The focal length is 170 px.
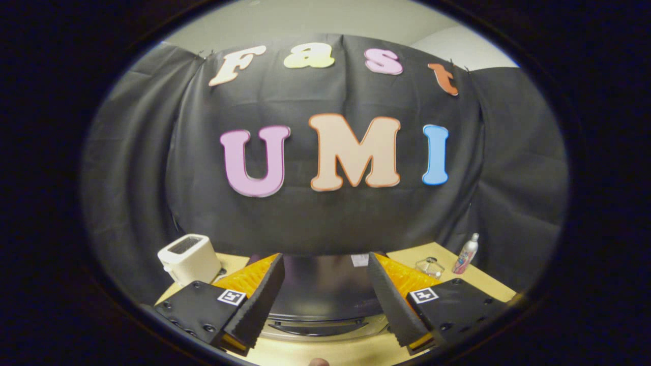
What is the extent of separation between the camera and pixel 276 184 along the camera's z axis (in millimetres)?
607

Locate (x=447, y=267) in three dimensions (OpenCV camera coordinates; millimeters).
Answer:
(469, 355, 462)

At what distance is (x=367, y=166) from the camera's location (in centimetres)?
62.7

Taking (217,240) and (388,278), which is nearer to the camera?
(388,278)

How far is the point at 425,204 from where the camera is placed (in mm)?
682

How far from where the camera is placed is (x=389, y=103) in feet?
1.94

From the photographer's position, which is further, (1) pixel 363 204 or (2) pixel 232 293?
(1) pixel 363 204

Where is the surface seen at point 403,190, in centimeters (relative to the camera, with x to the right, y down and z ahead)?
(31.5, 0.4, 65.8)

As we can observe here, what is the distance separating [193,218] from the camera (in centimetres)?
59.5

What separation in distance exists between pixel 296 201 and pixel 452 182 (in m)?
0.75

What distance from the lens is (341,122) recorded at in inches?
22.90

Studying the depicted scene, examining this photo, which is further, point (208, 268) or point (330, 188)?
point (330, 188)

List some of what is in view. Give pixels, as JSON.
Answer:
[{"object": "small spray bottle", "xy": [467, 254]}, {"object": "small clear glass dish", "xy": [430, 265]}, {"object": "white toaster", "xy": [187, 258]}, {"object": "wooden table", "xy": [325, 351]}, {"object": "toaster oven", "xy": [325, 290]}]

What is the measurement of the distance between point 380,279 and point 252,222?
638 mm

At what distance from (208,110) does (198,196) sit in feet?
1.51

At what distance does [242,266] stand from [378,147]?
79.7 centimetres

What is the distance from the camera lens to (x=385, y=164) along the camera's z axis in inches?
24.74

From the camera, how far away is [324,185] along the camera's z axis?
0.62 metres
